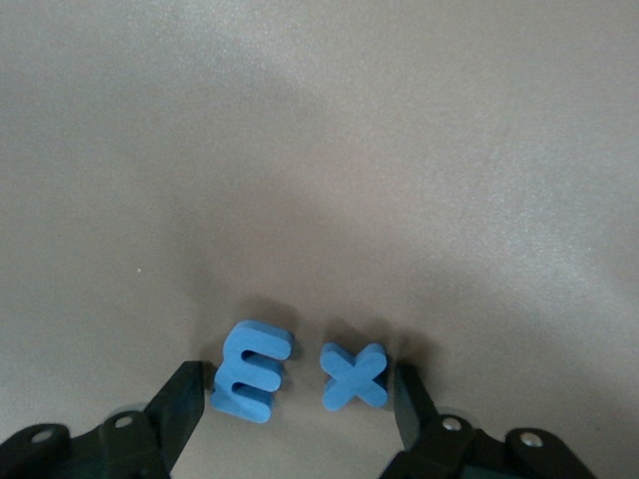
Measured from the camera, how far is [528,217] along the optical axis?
131 millimetres

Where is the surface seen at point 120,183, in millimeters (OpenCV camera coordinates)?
(-72, -22, 137)

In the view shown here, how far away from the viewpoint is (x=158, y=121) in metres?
0.132

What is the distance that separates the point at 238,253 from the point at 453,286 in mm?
78

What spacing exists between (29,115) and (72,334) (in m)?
0.082

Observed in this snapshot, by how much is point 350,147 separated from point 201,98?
0.053 m

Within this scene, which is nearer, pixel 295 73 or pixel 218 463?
pixel 295 73

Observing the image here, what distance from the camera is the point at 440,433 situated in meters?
0.105

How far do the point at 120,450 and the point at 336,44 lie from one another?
0.131 metres

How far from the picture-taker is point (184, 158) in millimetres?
134

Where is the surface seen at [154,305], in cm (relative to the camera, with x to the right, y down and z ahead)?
(-6.3, 2.3, 14.5)

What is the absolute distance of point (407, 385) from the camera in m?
0.135

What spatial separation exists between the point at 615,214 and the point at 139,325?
0.175 meters

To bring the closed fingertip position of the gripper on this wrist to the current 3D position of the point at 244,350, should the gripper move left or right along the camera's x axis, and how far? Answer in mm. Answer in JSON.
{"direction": "left", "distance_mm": 18}

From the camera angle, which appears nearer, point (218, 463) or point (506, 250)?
point (506, 250)

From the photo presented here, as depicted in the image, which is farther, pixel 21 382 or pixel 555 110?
pixel 21 382

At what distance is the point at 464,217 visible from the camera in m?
0.133

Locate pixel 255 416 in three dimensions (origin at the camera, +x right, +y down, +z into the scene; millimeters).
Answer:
(-25, 65, 145)

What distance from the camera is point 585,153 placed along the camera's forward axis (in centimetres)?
12.7

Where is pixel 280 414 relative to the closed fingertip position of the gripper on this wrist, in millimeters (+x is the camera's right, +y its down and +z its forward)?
(-6, 5, -13)

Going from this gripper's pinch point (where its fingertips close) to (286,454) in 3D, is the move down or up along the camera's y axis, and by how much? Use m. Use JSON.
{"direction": "down", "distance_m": 0.022}

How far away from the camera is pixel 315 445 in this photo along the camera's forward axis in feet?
0.501

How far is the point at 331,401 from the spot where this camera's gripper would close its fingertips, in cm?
2.7

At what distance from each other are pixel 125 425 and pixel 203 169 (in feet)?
0.271

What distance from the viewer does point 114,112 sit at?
0.133 meters
